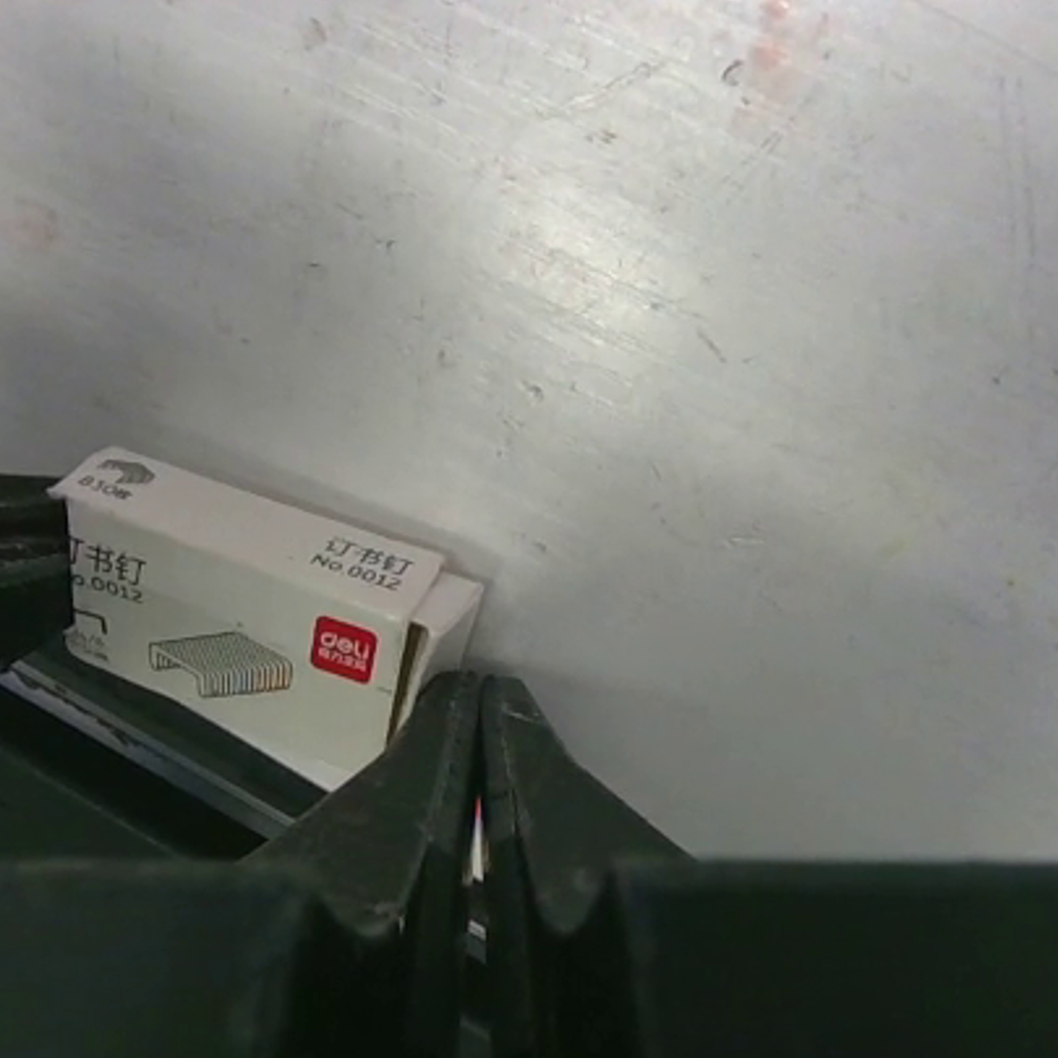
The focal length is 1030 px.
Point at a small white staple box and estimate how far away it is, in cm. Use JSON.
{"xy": [278, 620], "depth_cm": 13.6}
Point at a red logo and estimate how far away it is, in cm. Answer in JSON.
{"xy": [340, 649], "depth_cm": 13.5}
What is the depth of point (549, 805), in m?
0.093
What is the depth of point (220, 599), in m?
0.138
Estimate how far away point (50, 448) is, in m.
0.160
